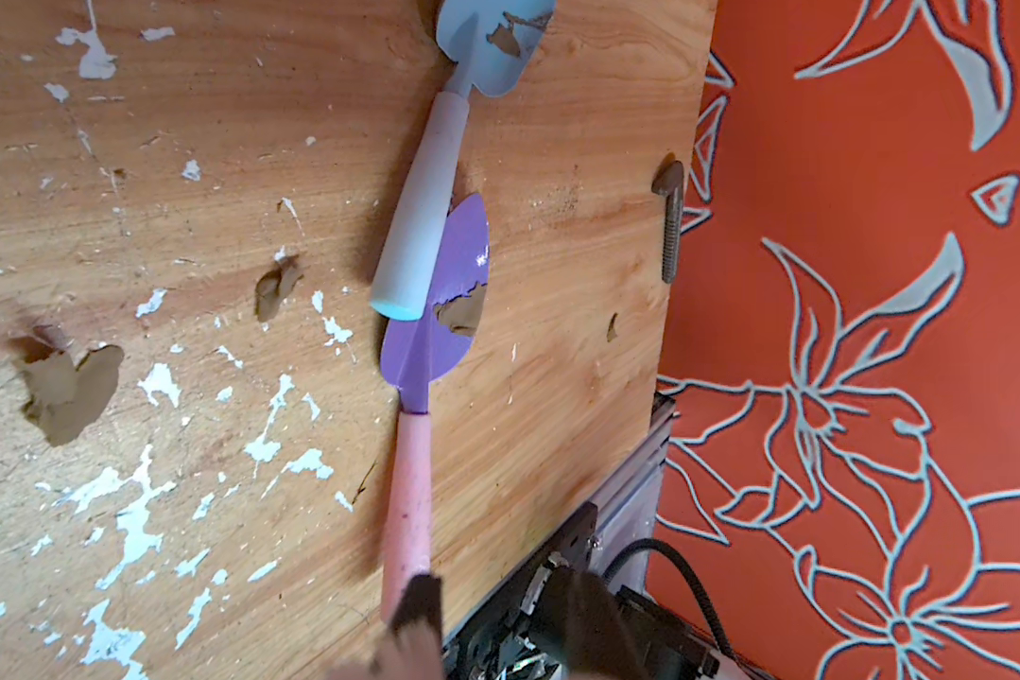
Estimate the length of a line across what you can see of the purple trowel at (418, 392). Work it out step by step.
Real size ≈ 18.2 cm
Endpoints: (382, 573), (456, 206)
Apparent size = sqrt((456 - 382)^2 + (573 - 206)^2) = 374 px
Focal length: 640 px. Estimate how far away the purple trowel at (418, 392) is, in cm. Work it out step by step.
Depth = focal length * real size / apparent size = 640 * 18.2 / 374 = 31.1 cm
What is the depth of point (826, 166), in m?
0.642
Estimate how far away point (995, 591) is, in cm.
61.3
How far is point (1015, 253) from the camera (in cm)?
56.1
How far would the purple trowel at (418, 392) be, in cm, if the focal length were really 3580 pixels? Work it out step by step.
Depth = focal length * real size / apparent size = 3580 * 18.2 / 374 = 174.2 cm
